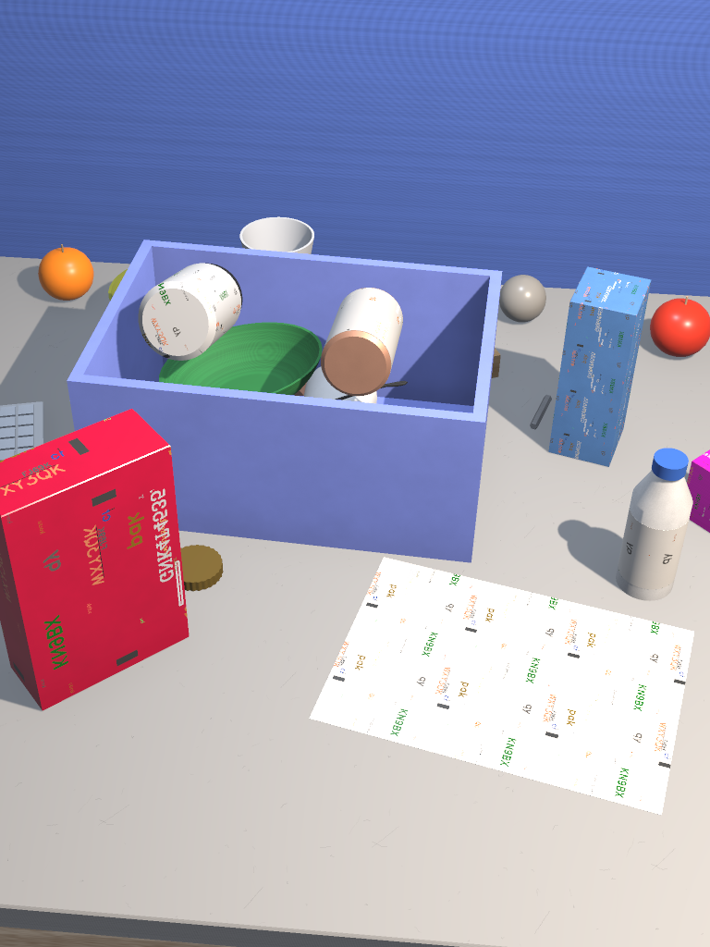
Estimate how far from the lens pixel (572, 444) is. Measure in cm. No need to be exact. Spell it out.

one hundred thirty-six centimetres

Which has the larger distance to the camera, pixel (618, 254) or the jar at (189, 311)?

pixel (618, 254)

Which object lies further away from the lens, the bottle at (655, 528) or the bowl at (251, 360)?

the bowl

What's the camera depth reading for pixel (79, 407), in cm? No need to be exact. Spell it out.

one hundred nineteen centimetres

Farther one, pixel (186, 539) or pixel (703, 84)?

pixel (703, 84)

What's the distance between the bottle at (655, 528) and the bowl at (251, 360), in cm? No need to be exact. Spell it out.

forty-five centimetres

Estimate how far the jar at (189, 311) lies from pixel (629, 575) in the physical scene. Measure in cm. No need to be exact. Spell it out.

forty-eight centimetres

